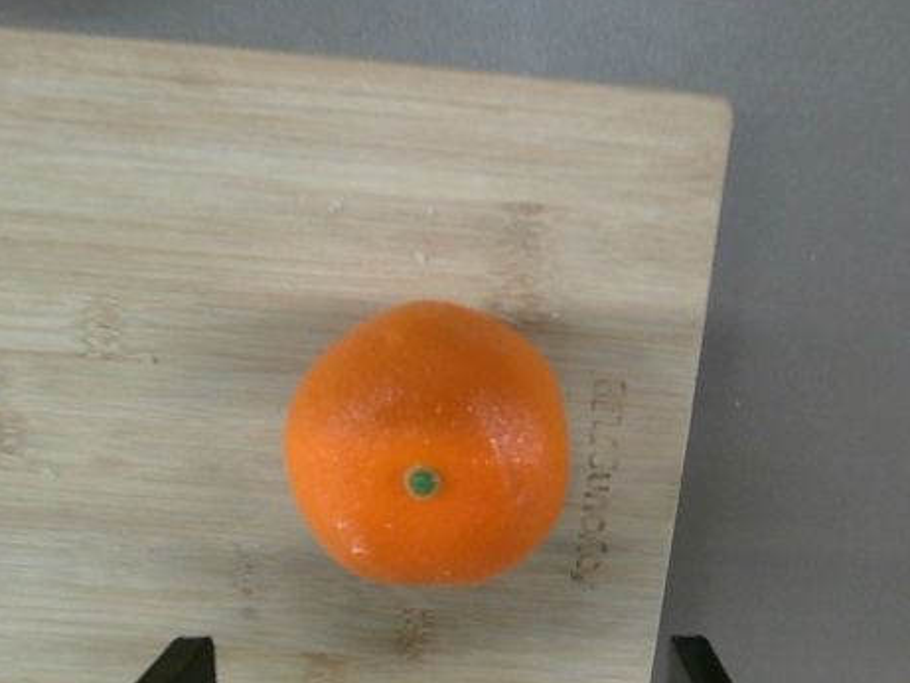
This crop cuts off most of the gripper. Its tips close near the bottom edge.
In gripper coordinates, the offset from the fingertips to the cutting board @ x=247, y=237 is 60mm left, 93mm up and 65mm forward.
